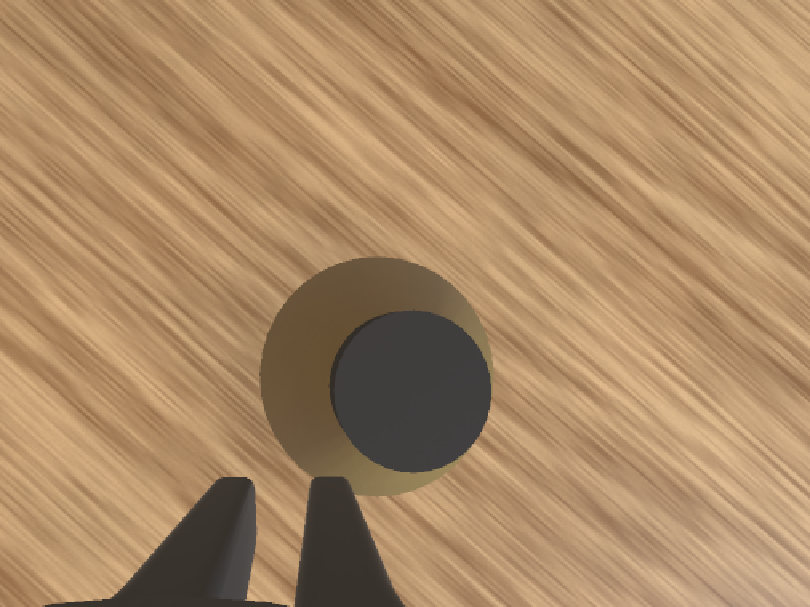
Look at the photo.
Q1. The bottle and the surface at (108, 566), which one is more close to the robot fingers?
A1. the bottle

